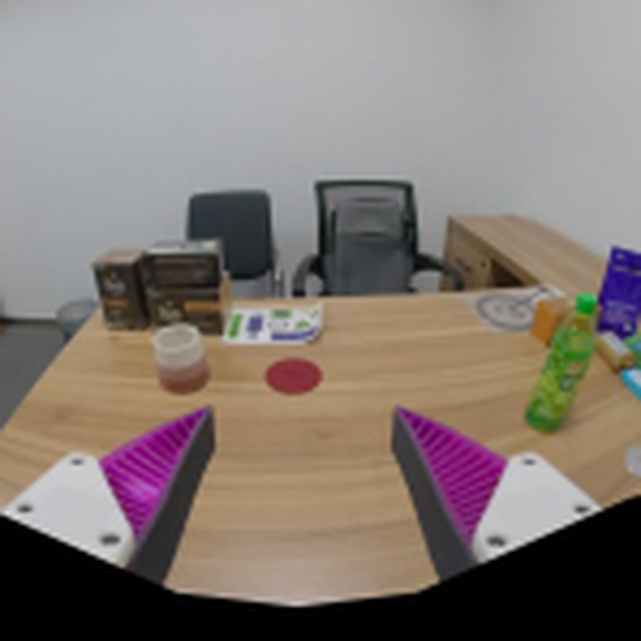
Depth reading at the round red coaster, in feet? 1.9 ft
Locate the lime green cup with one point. I don't see a lime green cup.
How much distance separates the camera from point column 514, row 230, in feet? 4.4 ft
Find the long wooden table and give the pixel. column 311, row 475
